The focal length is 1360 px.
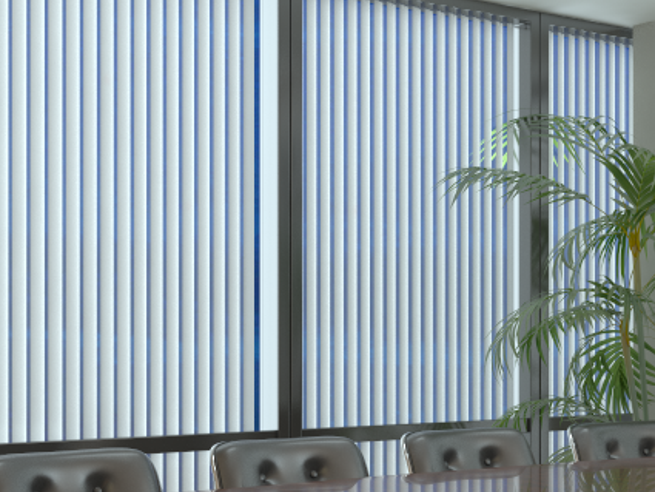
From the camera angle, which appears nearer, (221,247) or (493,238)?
(221,247)

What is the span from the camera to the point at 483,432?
5535 mm

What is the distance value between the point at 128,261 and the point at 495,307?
2.22m

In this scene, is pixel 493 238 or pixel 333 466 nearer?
pixel 333 466

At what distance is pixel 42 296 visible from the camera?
6.08 m

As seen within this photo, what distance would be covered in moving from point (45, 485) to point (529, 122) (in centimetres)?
398

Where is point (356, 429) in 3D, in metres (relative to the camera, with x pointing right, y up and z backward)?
(0.15, -0.93, -6.82)

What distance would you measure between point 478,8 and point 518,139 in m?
0.77

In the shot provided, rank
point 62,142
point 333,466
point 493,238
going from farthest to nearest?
1. point 493,238
2. point 62,142
3. point 333,466

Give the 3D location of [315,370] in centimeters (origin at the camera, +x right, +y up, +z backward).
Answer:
(-6, -63, -682)

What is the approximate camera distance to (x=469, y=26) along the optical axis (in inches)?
296

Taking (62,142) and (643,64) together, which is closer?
(62,142)

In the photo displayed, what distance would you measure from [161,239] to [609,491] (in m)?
2.87

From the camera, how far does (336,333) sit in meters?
6.88

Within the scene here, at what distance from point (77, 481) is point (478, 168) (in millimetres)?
3042

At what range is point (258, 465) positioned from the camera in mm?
4907

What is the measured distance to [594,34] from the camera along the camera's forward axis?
25.8ft

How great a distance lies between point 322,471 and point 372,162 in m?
2.43

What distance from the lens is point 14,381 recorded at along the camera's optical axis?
596cm

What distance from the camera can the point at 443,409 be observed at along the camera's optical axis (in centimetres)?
724

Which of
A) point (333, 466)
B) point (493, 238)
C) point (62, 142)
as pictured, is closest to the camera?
point (333, 466)

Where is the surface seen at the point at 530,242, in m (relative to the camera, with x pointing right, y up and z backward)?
(1.13, 0.02, -7.49)

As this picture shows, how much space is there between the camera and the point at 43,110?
6.14m
